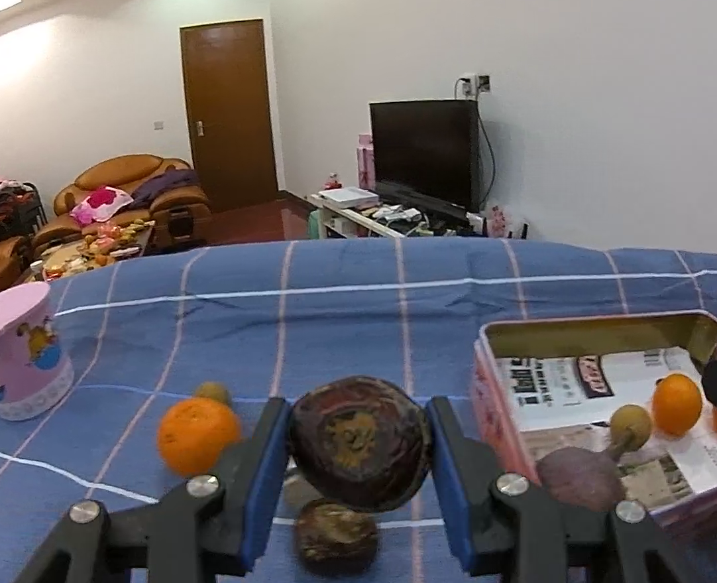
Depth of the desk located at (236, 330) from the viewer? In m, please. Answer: 0.301m
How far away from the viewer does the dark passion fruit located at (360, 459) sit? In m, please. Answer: 0.099m
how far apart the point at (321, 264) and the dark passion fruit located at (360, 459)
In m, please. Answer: 0.229m
